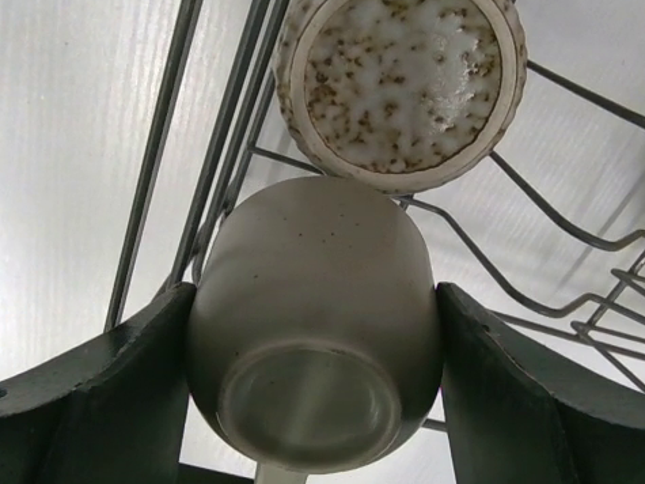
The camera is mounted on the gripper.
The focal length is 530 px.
How far back from the spot at (629, 411) is the spot at (412, 403) along the optical axis?
44 mm
Which has the larger distance to the camera, the spot at (344, 298) or the spot at (264, 173)?
The spot at (264, 173)
does the spot at (265, 276) sit closer to the lens than the spot at (132, 27) does
Write 1 for yes and 0 for no.
1
camera to the spot at (477, 87) distance pls
135 mm
